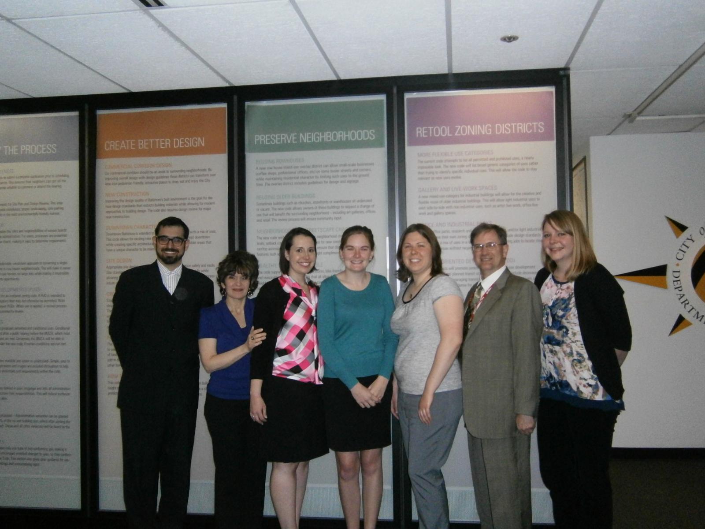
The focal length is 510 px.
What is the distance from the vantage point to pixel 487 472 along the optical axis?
2.24 meters

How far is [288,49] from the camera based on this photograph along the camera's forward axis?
2.85m

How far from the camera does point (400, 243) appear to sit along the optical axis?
2.58 m

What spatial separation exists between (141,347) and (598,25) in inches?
113

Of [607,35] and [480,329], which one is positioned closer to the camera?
[480,329]

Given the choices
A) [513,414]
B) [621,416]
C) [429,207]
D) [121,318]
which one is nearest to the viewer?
[513,414]

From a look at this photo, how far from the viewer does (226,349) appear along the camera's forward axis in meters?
2.56

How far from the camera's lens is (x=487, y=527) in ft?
7.79

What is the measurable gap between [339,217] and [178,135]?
4.12 feet

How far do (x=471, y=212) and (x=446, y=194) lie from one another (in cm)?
20

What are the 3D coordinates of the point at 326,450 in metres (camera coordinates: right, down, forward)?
(-0.13, 0.93, 2.54)

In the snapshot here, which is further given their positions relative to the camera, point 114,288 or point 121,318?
point 114,288

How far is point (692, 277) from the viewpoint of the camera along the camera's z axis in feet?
14.7

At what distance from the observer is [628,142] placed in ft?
15.1

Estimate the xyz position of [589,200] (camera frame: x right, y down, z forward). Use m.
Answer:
(2.19, -0.59, 4.71)

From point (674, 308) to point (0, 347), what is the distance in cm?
539

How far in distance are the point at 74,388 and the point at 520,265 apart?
307 cm

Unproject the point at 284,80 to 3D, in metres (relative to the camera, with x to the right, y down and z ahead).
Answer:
(-0.45, -1.20, 3.34)

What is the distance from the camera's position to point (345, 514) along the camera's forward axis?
2611 millimetres

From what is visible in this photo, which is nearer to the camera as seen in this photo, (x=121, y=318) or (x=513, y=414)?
(x=513, y=414)

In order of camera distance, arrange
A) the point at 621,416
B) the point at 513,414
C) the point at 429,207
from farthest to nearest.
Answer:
1. the point at 621,416
2. the point at 429,207
3. the point at 513,414

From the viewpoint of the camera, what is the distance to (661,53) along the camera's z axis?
2.94 meters

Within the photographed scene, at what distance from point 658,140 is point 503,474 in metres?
3.73
